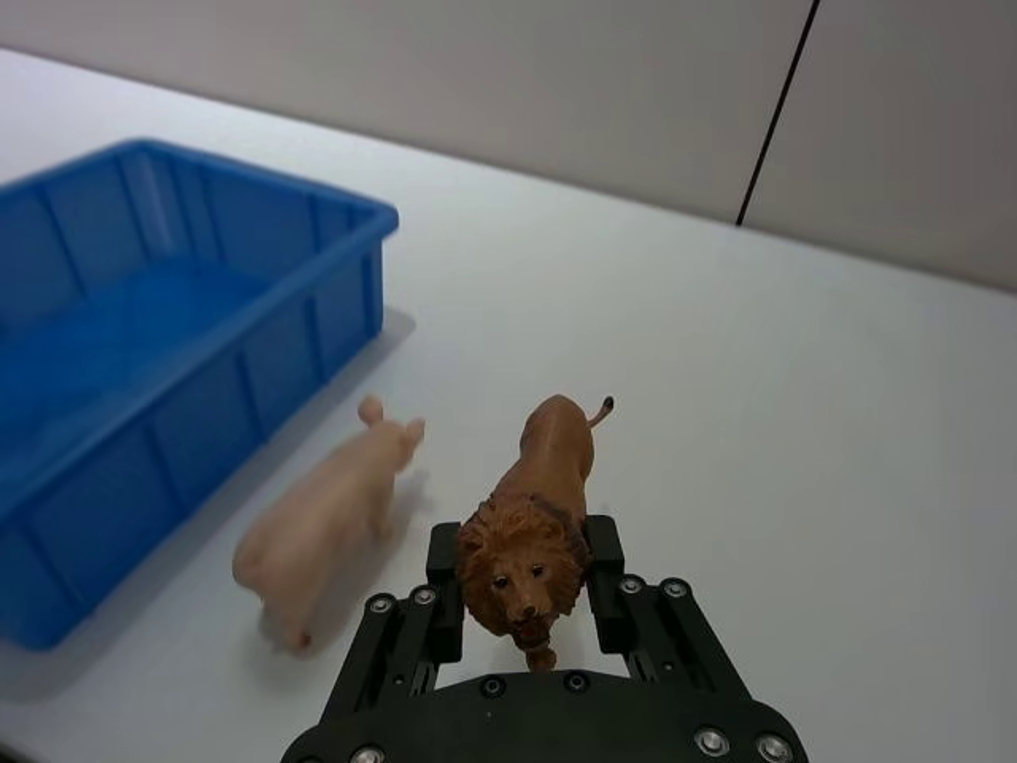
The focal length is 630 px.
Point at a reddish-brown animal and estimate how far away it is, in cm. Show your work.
Position in the image: (539, 509)
Opposite edges: (469, 518), (583, 539)
Span in the image = sqrt((583 - 469)**2 + (539 - 518)**2) = 116 px
Physical span ~ 2.9 cm
Distance = focal length * physical span / span in the image = 630 * 2.9 / 116 = 15.8 cm
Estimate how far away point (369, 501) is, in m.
0.223
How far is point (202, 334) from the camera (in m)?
0.344
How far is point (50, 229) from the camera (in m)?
0.323
